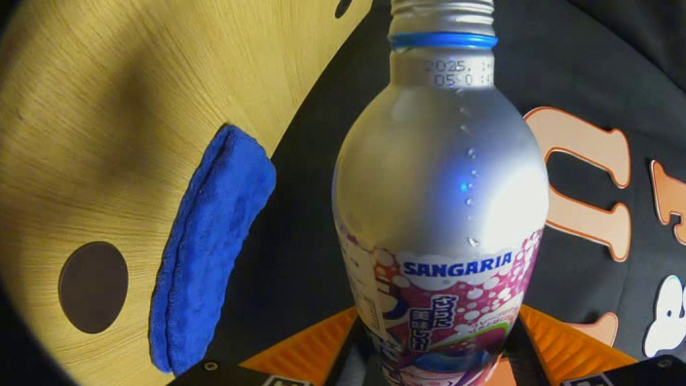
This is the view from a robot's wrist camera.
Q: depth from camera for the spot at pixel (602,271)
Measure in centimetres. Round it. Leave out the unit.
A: 40
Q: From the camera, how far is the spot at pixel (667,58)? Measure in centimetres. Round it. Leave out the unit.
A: 38
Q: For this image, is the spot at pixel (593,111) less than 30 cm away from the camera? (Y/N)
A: N
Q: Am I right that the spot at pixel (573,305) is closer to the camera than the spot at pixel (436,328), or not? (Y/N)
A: N
